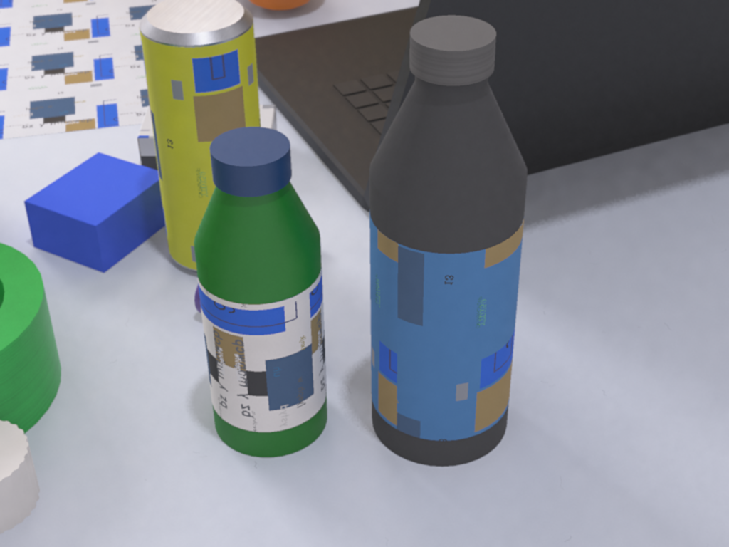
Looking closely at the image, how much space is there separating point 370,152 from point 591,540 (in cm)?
29.7

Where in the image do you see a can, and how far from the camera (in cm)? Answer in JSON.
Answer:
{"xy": [196, 102], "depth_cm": 54.0}

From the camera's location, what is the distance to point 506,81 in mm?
585

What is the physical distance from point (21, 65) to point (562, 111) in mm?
390

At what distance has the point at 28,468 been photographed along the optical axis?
1.521 feet

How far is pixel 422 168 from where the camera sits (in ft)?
1.36

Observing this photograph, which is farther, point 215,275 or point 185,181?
point 185,181

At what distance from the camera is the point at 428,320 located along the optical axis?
0.44 m

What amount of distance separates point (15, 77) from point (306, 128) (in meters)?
0.22

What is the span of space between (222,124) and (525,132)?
17.8cm

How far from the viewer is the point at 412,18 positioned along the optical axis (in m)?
0.84

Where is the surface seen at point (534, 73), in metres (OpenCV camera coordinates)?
(0.086, -0.101, 0.589)

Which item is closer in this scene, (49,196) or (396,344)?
(396,344)

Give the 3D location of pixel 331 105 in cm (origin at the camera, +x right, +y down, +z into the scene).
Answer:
(-2.1, -10.5, 72.9)

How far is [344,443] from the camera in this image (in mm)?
501

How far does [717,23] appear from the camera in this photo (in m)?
0.62

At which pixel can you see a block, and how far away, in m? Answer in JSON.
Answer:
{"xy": [97, 211], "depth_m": 0.598}

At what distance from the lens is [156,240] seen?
2.064ft

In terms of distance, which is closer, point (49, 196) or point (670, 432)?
point (670, 432)
